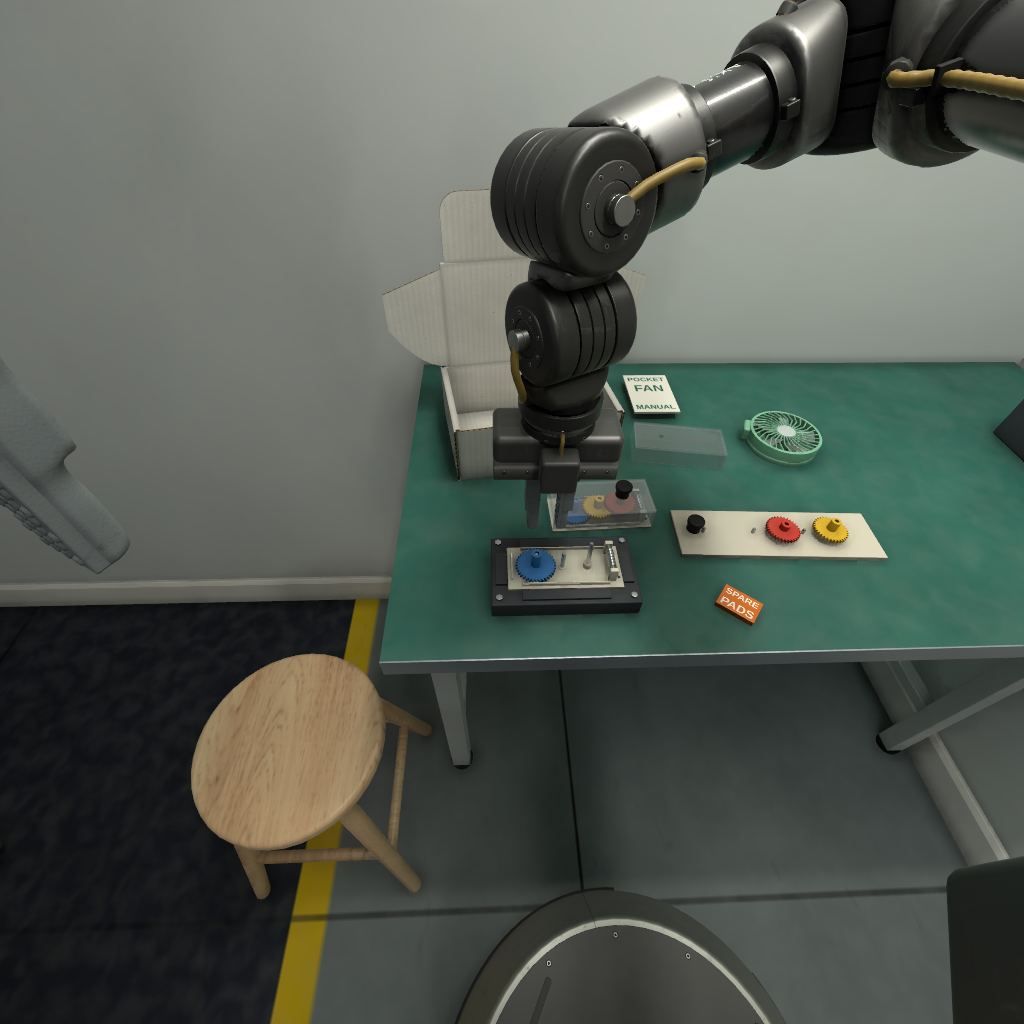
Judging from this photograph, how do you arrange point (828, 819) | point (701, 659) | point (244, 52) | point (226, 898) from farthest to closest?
point (828, 819)
point (226, 898)
point (244, 52)
point (701, 659)

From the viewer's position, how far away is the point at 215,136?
0.65 metres

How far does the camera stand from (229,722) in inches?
31.60

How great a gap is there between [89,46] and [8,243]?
33.1cm

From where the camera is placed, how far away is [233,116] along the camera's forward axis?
639 mm

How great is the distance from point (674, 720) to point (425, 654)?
95.8cm

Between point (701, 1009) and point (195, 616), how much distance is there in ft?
4.75

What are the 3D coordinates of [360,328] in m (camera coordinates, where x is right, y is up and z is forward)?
(-0.263, 0.318, 0.859)

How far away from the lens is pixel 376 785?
114.6 cm

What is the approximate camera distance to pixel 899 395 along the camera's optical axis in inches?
34.33

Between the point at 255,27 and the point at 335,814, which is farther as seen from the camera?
the point at 335,814

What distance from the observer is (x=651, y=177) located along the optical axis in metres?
0.28

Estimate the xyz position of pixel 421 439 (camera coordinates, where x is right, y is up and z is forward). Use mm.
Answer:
(-141, 113, 770)

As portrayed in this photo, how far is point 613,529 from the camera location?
25.73 inches

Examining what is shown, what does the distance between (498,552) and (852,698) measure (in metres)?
1.23

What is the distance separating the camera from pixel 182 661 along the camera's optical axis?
133.8 cm

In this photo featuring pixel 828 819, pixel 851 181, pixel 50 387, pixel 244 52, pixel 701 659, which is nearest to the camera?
pixel 701 659

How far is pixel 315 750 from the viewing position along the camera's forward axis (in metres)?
0.78

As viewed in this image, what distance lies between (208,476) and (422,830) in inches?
36.05

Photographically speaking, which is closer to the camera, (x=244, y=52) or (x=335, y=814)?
(x=244, y=52)

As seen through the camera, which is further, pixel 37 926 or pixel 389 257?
pixel 37 926

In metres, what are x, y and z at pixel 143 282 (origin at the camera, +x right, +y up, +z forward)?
(-0.587, 0.365, 0.789)

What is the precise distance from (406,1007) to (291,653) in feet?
2.63
